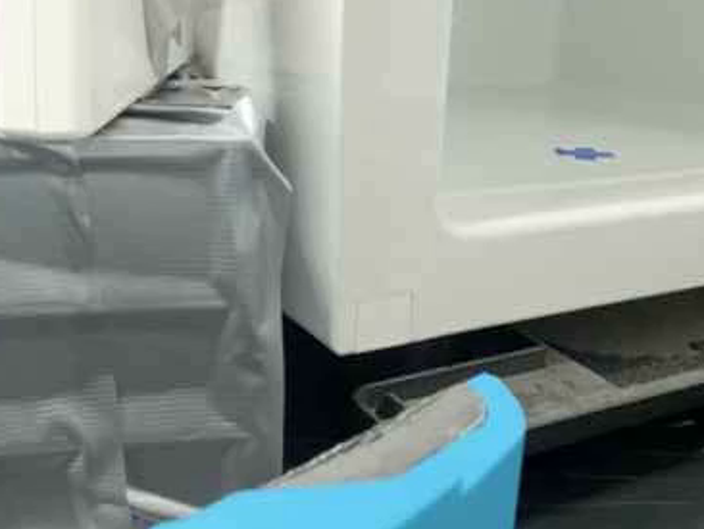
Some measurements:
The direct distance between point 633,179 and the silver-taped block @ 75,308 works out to 9 in.
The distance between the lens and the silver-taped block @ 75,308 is 8 in.
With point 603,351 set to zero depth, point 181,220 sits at -5 in.
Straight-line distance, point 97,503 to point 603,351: 7 in.
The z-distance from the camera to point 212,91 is 9 in.
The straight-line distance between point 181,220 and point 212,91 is 2 in.
